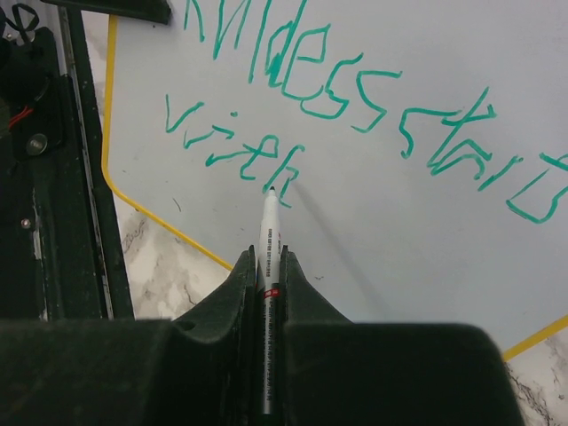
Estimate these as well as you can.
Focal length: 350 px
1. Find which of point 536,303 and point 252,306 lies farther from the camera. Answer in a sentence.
Comparing point 252,306 and point 536,303, the more distant object is point 536,303.
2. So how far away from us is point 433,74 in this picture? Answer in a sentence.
The scene depth at point 433,74 is 15.4 centimeters.
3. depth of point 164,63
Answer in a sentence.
Measured from the camera, point 164,63 is 22.8 centimeters away.
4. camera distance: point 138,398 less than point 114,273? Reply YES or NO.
YES.
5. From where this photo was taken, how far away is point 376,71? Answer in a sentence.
The camera is separated from point 376,71 by 16.5 centimeters.
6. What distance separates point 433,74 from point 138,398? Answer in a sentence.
The straight-line distance between point 433,74 and point 138,398 is 16.6 centimeters.
